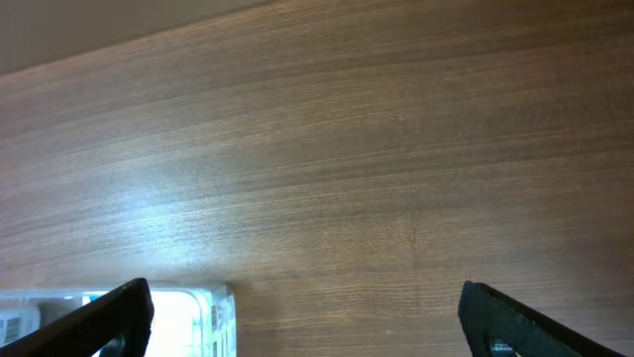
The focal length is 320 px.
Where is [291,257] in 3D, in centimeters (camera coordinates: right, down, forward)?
(-2.5, 8.8, 35.3)

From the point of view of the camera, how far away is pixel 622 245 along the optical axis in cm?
30.2

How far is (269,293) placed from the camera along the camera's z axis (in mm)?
351

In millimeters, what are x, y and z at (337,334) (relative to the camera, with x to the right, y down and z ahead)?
(24, 163, 333)

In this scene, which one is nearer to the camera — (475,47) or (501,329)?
(501,329)

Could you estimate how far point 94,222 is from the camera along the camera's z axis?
1.315ft

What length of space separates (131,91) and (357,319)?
397 millimetres

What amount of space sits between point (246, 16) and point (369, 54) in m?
0.17

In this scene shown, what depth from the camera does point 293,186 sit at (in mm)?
364

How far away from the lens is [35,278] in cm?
40.3

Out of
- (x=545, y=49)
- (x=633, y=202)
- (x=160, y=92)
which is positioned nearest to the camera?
(x=633, y=202)

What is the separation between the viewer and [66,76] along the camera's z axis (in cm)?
44.3

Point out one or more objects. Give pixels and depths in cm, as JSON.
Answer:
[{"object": "container", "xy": [188, 317], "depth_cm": 31.6}]

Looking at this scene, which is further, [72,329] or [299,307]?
[299,307]

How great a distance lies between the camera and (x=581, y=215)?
1.023ft

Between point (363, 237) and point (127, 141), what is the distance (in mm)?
320

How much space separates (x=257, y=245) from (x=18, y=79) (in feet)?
1.41

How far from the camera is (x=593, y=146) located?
1.047ft
